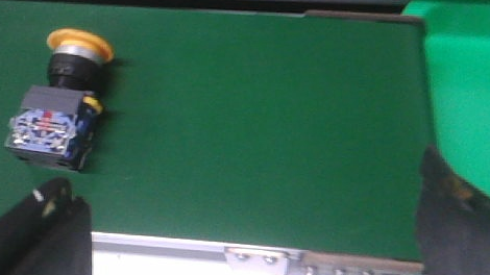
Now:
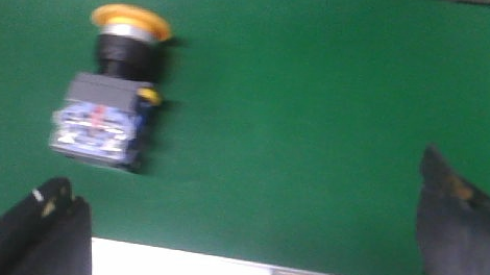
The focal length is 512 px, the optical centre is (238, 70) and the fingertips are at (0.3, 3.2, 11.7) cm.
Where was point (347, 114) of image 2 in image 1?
[280, 116]
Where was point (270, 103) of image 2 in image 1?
[207, 110]
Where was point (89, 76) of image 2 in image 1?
[40, 88]
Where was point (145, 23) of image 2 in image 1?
[92, 45]
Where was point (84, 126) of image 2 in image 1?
[34, 129]
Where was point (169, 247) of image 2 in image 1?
[112, 231]
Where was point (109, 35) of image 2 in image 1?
[60, 54]
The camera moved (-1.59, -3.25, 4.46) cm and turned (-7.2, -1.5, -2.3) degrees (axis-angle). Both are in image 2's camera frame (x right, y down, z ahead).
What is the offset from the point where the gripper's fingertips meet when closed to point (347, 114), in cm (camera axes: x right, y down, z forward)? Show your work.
Match in image 1: (280, 116)
Lens distortion: small
Corrected for the turn = (280, 116) rotated by (7.2, 1.5, 2.3) degrees = (293, 53)
Parallax in y = 53 - 114 = -61 px
Pixels from centre = 53 - 70 = -17 px
Depth = (focal length × move down - pixels from centre × move ahead) / parallax = (512 × (-3.25) - (-17) × 4.46) / (-61) = (-1664 - (-75.82)) / (-61) = -1588.18 / (-61) = 26.0 cm
Right of the camera = (x - centre x) × depth / focal length = (347 - 238) × 26.0 / 512 = 5.5 cm
Down from the camera = (y - centre y) × depth / focal length = (114 - 70) × 26.0 / 512 = 2.2 cm
Offset = (right, down, depth) - fingertips = (5.5, 2.2, 26.0) - (0.3, 3.2, 11.7) = (5.2, -1.0, 14.3) cm
Is that point where the fingertips would close? no
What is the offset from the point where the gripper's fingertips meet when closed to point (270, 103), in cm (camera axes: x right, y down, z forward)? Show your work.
Match in image 1: (207, 110)
Lens distortion: small
Corrected for the turn = (207, 110) rotated by (7.2, 1.5, 2.3) degrees = (220, 45)
Parallax in y = 45 - 103 = -58 px
Pixels from centre = 45 - 70 = -25 px
Depth = (focal length × move down - pixels from centre × move ahead) / parallax = (512 × (-3.25) - (-25) × 4.46) / (-58) = (-1664 - (-111.5)) / (-58) = -1552.5 / (-58) = 26.8 cm
Right of the camera = (x - centre x) × depth / focal length = (270 - 238) × 26.8 / 512 = 1.7 cm
Down from the camera = (y - centre y) × depth / focal length = (103 - 70) × 26.8 / 512 = 1.7 cm
Offset = (right, down, depth) - fingertips = (1.7, 1.7, 26.8) - (0.3, 3.2, 11.7) = (1.4, -1.5, 15.1) cm
Is that point where the fingertips would close? no
